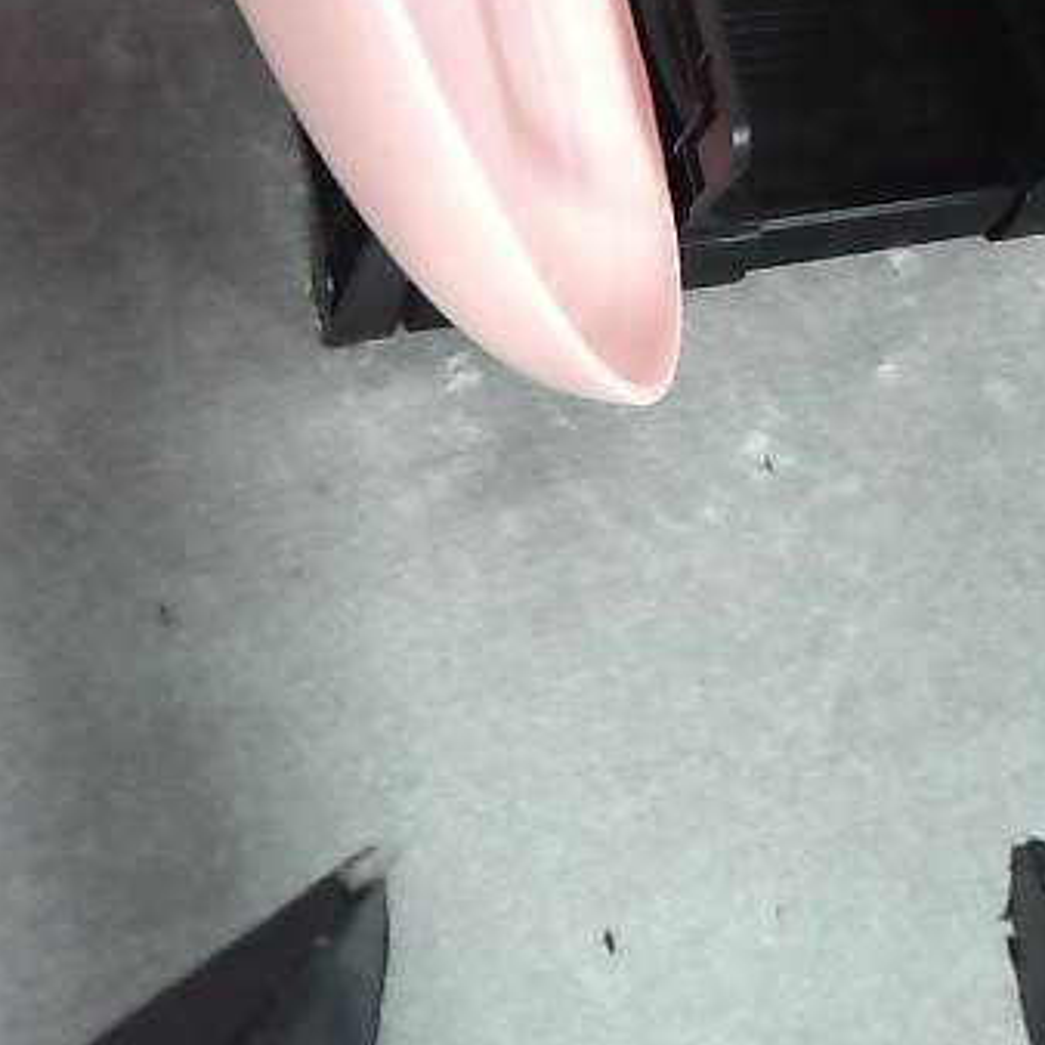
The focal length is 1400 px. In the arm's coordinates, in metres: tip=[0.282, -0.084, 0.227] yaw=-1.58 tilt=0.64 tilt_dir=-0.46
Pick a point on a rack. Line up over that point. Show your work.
Rack: at (867, 29)
Where the gripper would land: (425, 870)
Offset right in the picture ≈ 0.105 m
Offset up in the picture ≈ 0.217 m
Picture right, in the arm's axes = (cos(yaw), sin(yaw)) = (cos(-1.58), sin(-1.58)) = (-0.009, -1.000)
Picture up, in the arm's axes = (-sin(yaw), cos(yaw)) = (1.000, -0.009)
Move = offset right × picture right + offset up × picture up = 0.105 × (-0.009, -1.000) + 0.217 × (1.000, -0.009) = (0.216, -0.107) m
Target = tip + move = (0.282, -0.084) + (0.216, -0.107) = (0.498, -0.191) m
Distance to move = √(0.216² + (-0.107)²) = 0.241 m
Lined up before moving (within 0.02 m)? 0.241 ≥ 0.02, so no
